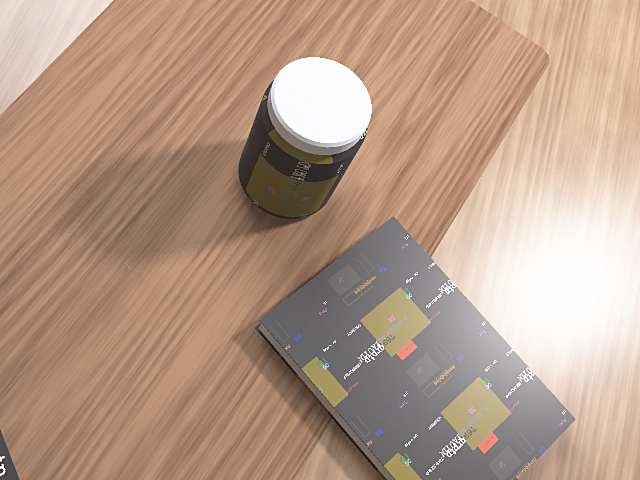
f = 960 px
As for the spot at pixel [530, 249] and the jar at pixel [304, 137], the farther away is the spot at pixel [530, 249].
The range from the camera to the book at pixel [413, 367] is 0.687 meters.
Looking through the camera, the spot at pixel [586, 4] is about 0.896 meters away.
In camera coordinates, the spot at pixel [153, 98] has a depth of 0.741 meters.
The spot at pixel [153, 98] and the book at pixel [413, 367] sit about 0.285 meters from each other.
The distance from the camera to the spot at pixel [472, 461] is 0.670 meters.
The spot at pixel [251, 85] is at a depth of 0.768 meters.
